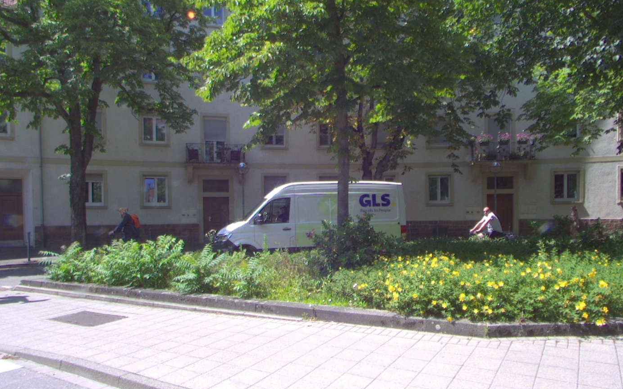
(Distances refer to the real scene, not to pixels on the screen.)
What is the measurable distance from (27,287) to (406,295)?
28.3 feet

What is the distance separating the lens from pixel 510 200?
24032 mm

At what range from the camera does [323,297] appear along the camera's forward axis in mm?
6536

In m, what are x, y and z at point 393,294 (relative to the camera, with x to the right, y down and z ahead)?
(1.06, 1.24, 5.68)

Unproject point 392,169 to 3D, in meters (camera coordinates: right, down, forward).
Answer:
(3.61, -1.04, 19.80)

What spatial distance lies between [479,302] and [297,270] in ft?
11.9

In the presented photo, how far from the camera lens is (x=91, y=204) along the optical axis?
21.4 m

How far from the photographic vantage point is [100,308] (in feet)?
24.3

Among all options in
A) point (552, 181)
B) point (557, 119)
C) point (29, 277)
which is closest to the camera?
point (29, 277)

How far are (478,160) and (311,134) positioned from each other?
8.98 m

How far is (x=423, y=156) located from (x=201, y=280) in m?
19.1

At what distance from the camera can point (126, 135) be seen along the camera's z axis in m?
22.1

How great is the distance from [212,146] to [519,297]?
764 inches

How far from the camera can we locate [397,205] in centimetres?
1338

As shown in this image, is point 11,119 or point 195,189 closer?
point 11,119

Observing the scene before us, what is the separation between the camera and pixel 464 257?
8.06 meters

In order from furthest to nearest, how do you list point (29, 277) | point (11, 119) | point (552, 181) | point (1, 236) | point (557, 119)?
point (552, 181) > point (1, 236) > point (557, 119) > point (11, 119) > point (29, 277)

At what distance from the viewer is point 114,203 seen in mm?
21659

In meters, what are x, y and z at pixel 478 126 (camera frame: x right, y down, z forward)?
(8.94, -3.45, 24.26)

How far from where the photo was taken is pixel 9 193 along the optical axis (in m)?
20.4

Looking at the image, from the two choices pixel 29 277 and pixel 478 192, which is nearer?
pixel 29 277

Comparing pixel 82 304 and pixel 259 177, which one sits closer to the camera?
pixel 82 304

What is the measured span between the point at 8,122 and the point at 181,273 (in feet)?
54.3
